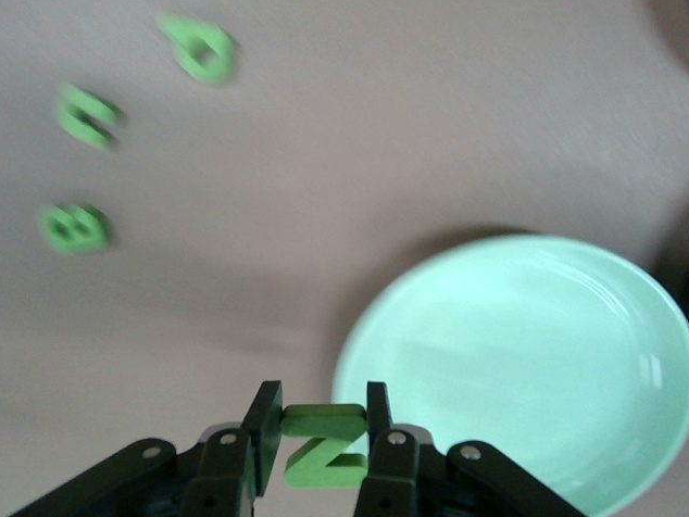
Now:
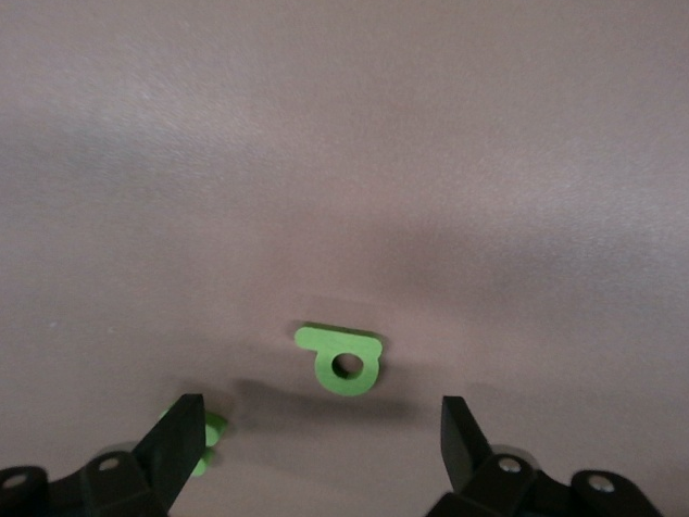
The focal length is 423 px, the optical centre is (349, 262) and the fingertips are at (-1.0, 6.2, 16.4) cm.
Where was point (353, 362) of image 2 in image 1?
[203, 47]
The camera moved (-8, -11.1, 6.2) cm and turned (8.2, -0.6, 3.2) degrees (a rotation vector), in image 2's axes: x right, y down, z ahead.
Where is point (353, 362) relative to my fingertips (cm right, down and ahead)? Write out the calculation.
Same point in image 1: (203, 47)
Lens distortion: small
Without the rotation = (203, 47) rotated by (-8.2, 0.6, -3.2) degrees = (207, 127)
Parallax in y = 127 - 362 = -235 px
Pixels from centre = 127 - 262 = -135 px
Depth = (focal length * move down - pixels from centre * move ahead) / parallax = (423 * (-11.1) - (-135) * 6.2) / (-235) = (-4695.3 - (-837)) / (-235) = -3858.3 / (-235) = 16.4 cm
Right of the camera = (x - centre x) * depth / focal length = (353 - 349) * 16.4 / 423 = 0.2 cm
Down from the camera = (y - centre y) * depth / focal length = (362 - 262) * 16.4 / 423 = 3.9 cm
Offset = (right, down, depth) - fingertips = (0.2, 3.9, 16.4) - (-1.0, 6.2, 16.4) = (1.2, -2.3, 0.0) cm
Between the fingers? no
